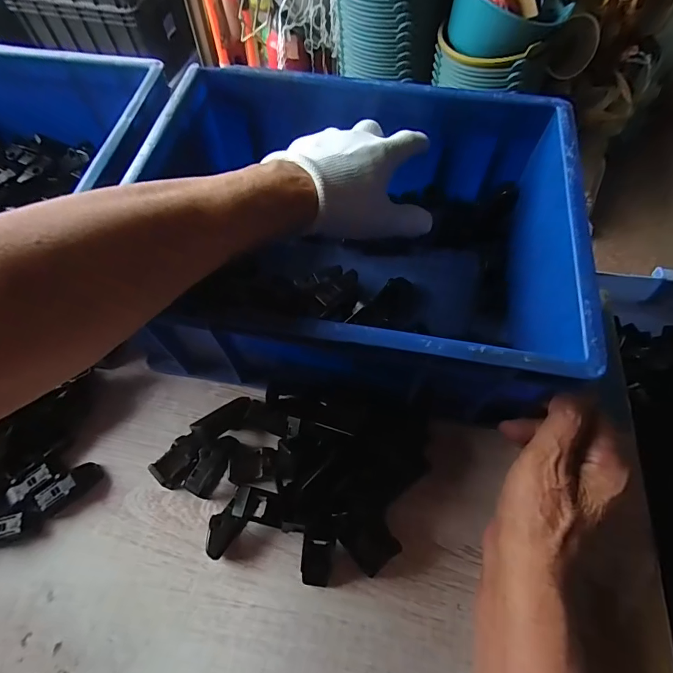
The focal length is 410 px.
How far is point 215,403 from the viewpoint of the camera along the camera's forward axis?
1.199ft

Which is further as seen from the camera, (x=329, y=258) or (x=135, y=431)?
(x=329, y=258)

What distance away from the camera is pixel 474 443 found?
1.085ft

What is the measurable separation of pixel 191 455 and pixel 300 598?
13.1 centimetres

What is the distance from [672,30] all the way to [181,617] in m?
2.021

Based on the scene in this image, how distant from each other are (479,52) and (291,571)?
4.077 feet

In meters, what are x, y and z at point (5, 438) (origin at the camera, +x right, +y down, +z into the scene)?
(-0.250, 0.077, 0.314)

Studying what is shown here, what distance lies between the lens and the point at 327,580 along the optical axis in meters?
0.292

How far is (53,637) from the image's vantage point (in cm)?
28.4

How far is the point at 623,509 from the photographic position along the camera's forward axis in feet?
1.038

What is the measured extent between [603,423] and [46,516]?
407mm

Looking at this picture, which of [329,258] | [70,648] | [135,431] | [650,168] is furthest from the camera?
[650,168]

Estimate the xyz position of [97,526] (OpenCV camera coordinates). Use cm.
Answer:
(-18.3, 14.5, 31.7)

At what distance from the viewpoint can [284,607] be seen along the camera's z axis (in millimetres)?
292

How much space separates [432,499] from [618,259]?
141.3cm

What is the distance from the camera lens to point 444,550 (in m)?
0.310

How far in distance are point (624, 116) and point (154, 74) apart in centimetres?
153.7

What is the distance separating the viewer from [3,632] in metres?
0.286

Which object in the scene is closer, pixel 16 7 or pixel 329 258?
pixel 329 258

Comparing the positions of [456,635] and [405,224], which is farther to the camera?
[405,224]

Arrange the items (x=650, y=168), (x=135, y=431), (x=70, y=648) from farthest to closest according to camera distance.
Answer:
(x=650, y=168) > (x=135, y=431) > (x=70, y=648)

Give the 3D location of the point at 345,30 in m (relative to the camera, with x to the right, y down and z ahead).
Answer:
(0.025, -0.855, 1.160)

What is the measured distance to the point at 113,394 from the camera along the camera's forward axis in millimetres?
369
